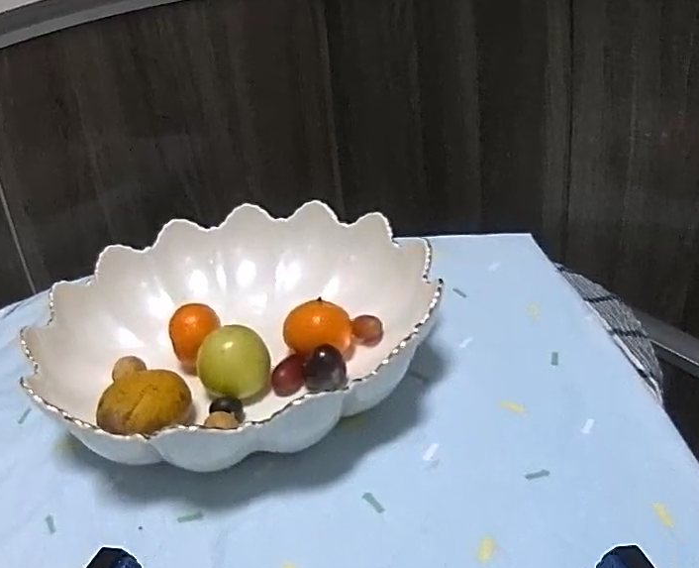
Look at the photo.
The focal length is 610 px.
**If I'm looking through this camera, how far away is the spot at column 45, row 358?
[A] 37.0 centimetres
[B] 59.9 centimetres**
A

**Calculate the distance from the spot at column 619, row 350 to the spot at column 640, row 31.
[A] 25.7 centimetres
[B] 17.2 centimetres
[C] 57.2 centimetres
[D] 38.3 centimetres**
A

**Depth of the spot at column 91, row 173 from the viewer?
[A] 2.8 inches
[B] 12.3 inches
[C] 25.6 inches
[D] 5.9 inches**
C

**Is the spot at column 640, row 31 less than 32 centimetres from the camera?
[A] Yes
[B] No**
B

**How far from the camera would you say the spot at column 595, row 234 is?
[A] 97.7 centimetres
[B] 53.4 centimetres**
B

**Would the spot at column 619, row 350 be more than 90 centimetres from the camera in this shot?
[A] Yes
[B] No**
B

